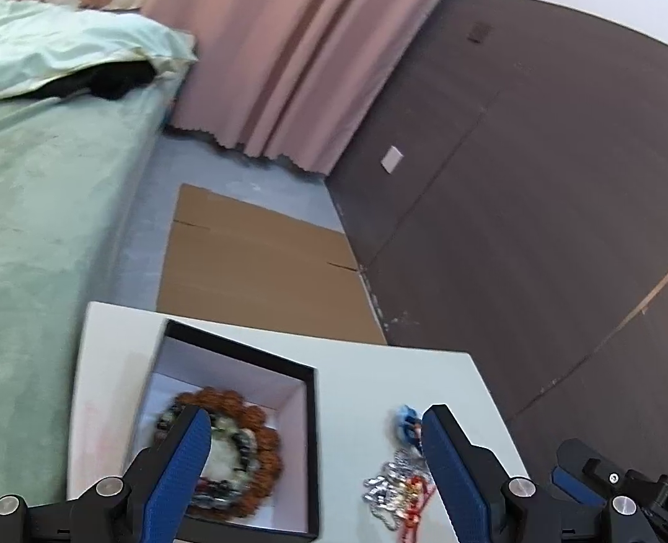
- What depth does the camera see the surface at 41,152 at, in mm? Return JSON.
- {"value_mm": 344}
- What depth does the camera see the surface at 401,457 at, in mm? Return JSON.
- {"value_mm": 297}
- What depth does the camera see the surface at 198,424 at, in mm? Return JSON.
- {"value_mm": 96}
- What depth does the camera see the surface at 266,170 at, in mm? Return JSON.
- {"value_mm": 1659}
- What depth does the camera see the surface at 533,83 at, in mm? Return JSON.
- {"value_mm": 881}
